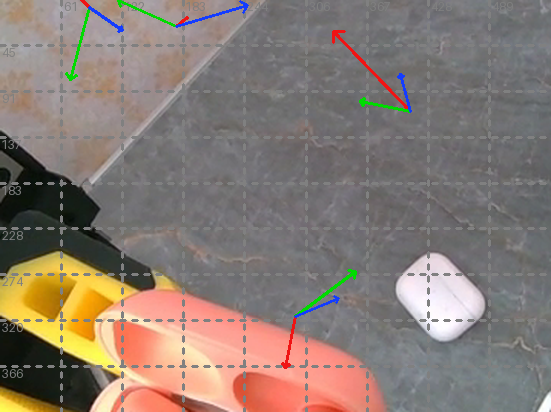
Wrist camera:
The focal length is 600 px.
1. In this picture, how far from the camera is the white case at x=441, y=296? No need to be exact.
40 centimetres
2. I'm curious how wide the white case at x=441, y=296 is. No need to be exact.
6 centimetres
